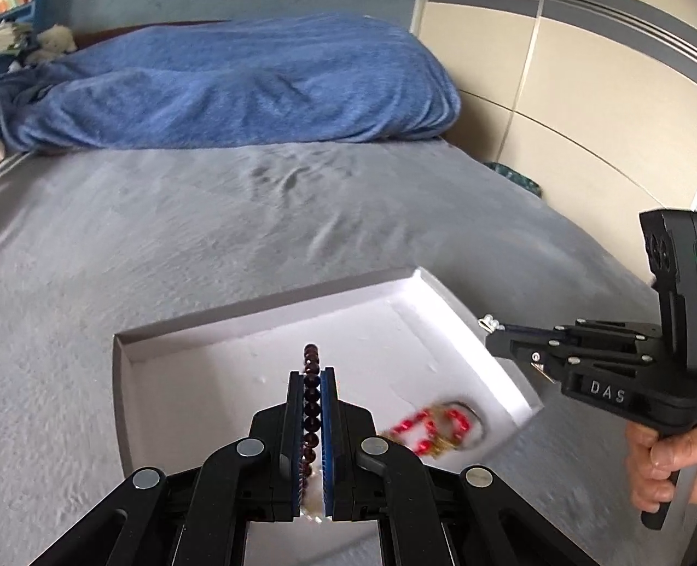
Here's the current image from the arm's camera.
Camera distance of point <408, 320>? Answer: About 33.0 centimeters
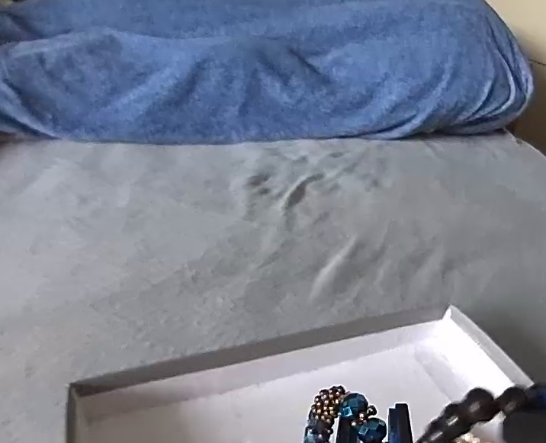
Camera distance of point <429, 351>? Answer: About 34.7 centimeters
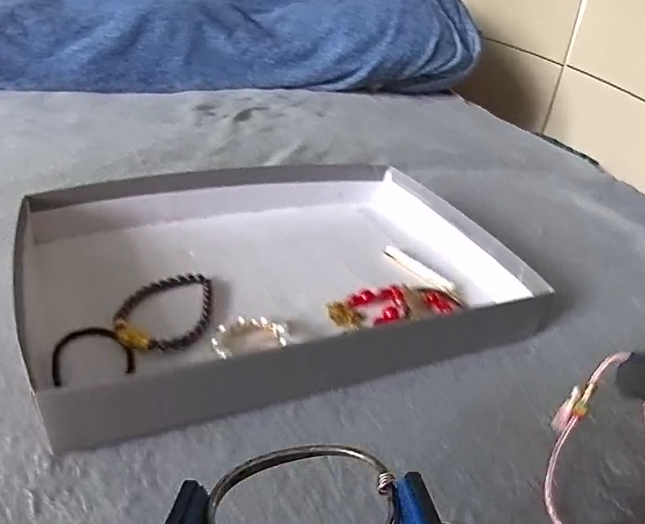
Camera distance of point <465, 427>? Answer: About 22.8 centimeters
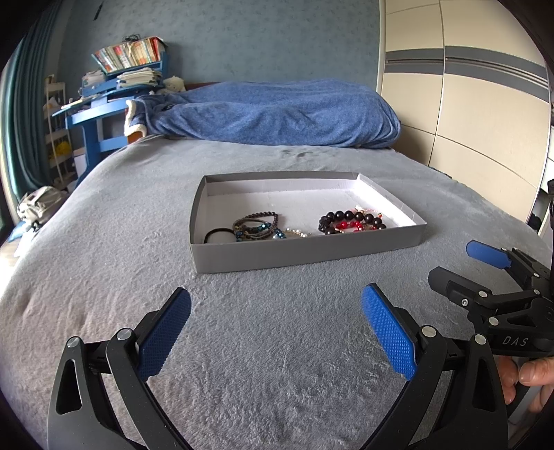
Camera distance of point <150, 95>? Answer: About 80.5 centimeters
